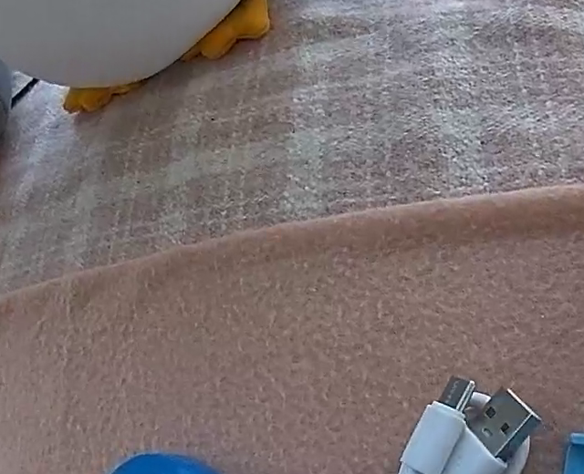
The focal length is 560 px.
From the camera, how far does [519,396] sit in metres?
0.117

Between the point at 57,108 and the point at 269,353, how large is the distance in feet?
0.623

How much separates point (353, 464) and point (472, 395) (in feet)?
0.112

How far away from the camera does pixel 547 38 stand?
15.8 centimetres

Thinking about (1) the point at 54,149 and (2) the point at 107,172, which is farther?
(1) the point at 54,149

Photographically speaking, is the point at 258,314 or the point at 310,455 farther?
the point at 258,314

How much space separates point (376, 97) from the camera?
0.174 metres

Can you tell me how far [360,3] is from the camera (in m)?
0.199

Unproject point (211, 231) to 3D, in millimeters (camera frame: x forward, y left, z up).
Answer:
(181, 26, 2)

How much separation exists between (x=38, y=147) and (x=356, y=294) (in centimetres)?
19.1

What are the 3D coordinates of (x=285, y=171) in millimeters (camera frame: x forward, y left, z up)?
(177, 3, 21)

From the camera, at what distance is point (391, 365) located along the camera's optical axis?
0.438 ft

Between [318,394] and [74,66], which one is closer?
[318,394]

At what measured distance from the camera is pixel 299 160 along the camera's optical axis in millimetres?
177

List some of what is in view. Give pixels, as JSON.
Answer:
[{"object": "coiled white USB cable", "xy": [458, 461]}]

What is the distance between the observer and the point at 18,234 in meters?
0.235

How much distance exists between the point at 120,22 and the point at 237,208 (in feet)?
0.287

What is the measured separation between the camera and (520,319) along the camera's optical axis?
124 mm
